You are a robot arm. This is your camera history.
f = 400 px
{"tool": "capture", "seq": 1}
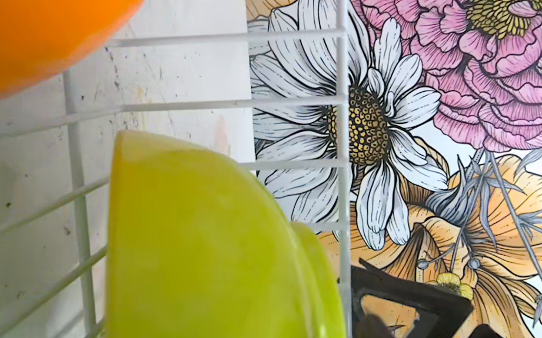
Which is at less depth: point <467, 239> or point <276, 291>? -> point <276, 291>
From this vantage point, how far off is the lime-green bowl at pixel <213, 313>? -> approx. 81 millimeters
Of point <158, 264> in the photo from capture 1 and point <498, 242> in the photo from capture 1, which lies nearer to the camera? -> point <158, 264> in the photo from capture 1
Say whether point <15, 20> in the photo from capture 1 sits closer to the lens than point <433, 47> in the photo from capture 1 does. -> yep
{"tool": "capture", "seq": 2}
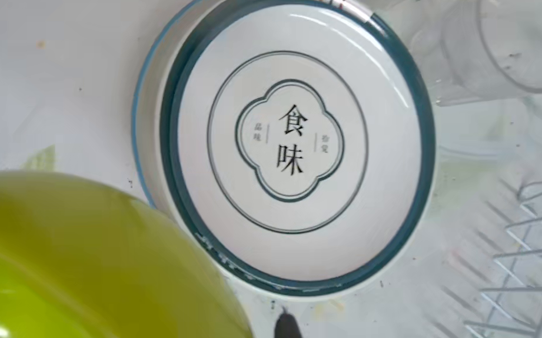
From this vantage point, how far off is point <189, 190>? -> approx. 241 millimeters
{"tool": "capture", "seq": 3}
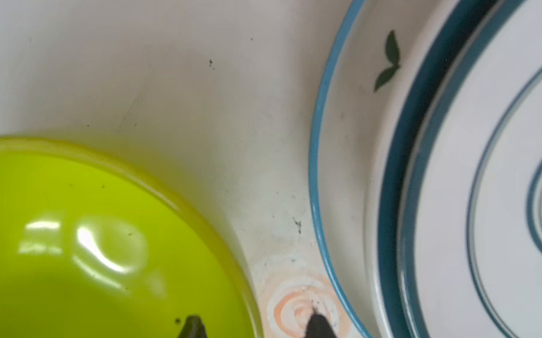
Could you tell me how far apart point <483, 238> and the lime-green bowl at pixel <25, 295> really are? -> approx. 159 millimeters
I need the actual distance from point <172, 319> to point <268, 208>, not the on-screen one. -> approx. 54 millimeters
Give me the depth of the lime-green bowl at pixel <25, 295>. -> approx. 149 millimeters
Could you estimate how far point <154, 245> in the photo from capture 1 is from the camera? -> approx. 83 millimeters
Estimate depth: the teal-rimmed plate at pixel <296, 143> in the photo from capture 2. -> approx. 273 millimeters
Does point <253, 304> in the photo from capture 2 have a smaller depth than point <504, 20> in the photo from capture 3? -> nope
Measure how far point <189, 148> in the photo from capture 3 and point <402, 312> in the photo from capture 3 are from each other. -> approx. 87 millimeters
